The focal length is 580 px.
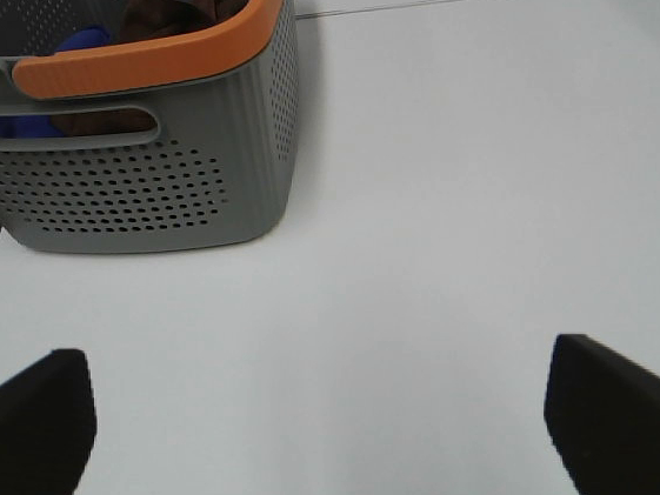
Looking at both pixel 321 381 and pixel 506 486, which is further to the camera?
pixel 321 381

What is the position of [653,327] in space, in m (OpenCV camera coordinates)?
(0.218, 0.054, 0.403)

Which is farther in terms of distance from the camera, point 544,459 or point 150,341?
point 150,341

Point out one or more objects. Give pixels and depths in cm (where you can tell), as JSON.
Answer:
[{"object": "towel", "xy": [85, 41]}, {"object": "grey basket", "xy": [142, 196], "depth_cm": 40.8}]

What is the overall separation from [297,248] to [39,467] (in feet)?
1.212

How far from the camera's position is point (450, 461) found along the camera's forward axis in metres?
0.355

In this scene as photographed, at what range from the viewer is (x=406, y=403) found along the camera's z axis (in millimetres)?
379

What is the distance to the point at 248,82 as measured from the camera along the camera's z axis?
1.166 ft

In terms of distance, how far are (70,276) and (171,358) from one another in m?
0.121

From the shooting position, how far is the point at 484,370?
0.390 m

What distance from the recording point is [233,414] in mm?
381

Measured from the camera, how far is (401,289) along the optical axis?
435 millimetres

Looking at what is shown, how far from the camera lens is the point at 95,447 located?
374mm

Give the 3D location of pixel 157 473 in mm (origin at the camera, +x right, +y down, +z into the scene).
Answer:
(-106, 139, 361)

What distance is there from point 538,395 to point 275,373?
170 millimetres

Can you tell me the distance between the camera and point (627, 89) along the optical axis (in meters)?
0.565

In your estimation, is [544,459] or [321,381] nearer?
[544,459]

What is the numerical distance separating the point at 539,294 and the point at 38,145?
35.5 centimetres
